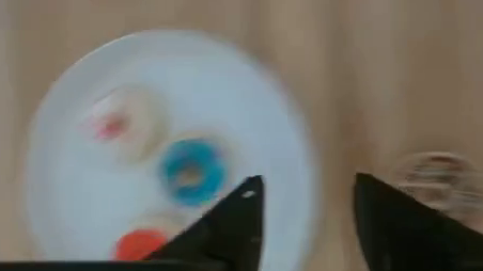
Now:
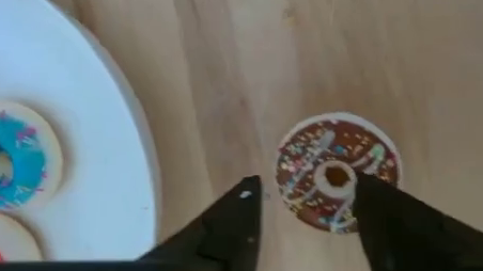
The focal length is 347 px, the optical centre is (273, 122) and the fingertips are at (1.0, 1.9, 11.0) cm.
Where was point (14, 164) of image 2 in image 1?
[204, 175]
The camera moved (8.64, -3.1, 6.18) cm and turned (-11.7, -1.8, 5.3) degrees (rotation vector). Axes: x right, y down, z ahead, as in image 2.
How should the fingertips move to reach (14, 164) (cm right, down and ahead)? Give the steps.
Same point in image 1: (204, 175)
Lens distortion: small
With the camera's turn undone = (204, 175) rotated by (11.7, 1.8, -5.3) degrees = (218, 109)
Shift in x = 218 - 14 = 204 px
Pixels from centre = 218 - 273 = -55 px
Depth = (focal length · move right - pixels from centre · move ahead) / shift = (347 · 8.64 - (-55) · 6.18) / 204 = (2998.08 - (-339.9)) / 204 = 3337.98 / 204 = 16.4 cm
Right of the camera ≈ -12.4 cm
Down from the camera ≈ 2.0 cm
Offset = (right, down, depth) - fingertips = (-12.4, 2.0, 16.4) - (1.0, 1.9, 11.0) = (-13.4, 0.1, 5.4) cm
Between the fingers? no
